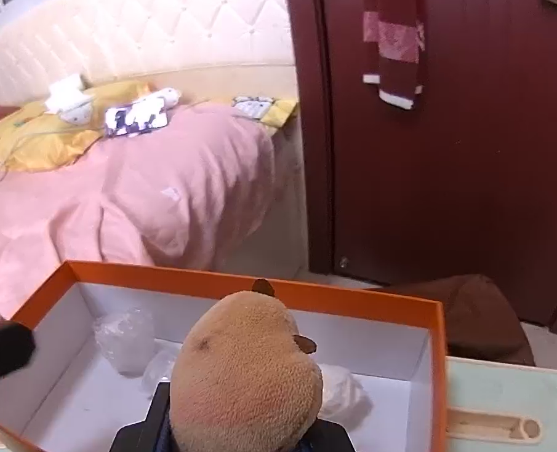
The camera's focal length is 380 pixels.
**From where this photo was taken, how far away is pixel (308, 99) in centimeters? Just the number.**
82.0

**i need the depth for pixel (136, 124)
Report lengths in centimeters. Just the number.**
81.5

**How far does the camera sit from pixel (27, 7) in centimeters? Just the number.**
92.1

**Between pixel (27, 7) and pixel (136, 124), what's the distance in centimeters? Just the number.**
73.5

